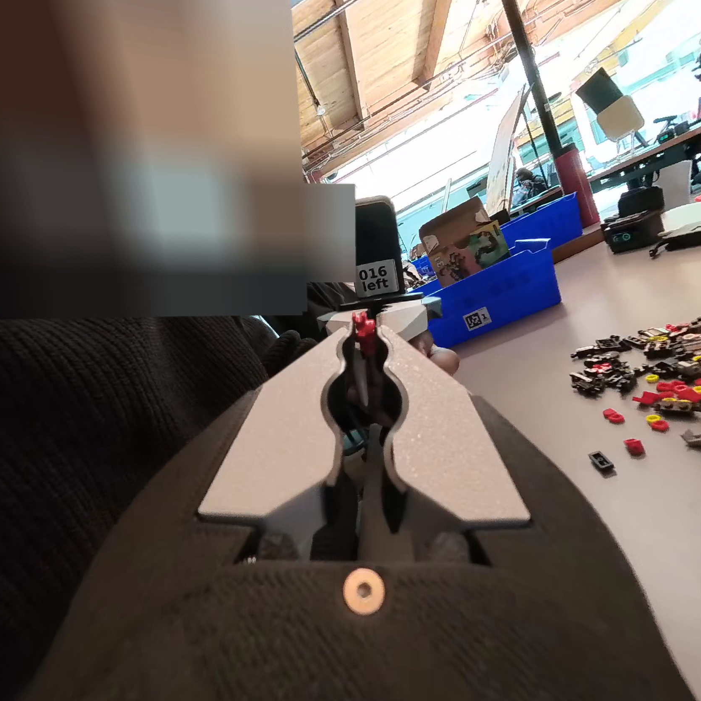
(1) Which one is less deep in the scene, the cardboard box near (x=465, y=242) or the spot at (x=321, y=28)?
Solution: The cardboard box near (x=465, y=242), it seems.
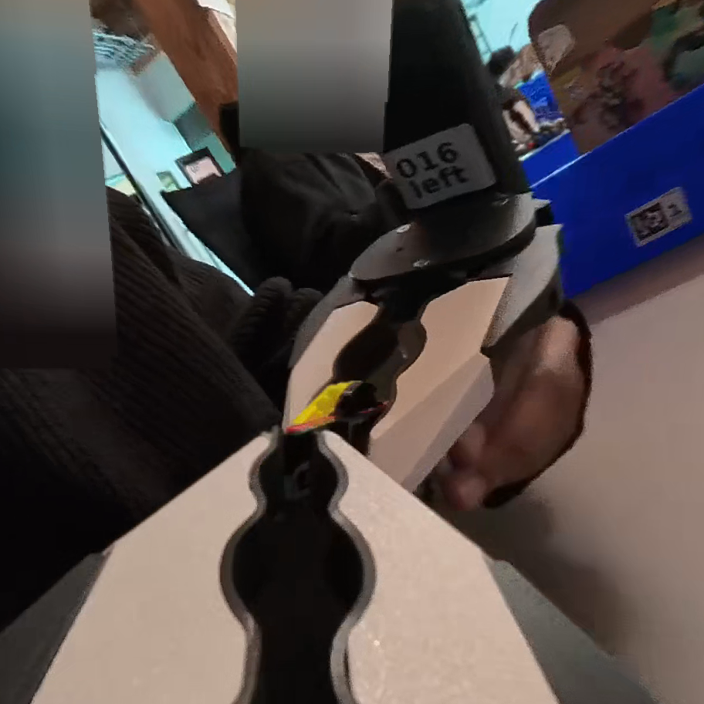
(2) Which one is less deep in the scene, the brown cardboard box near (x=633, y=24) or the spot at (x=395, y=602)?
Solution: The spot at (x=395, y=602), it seems.
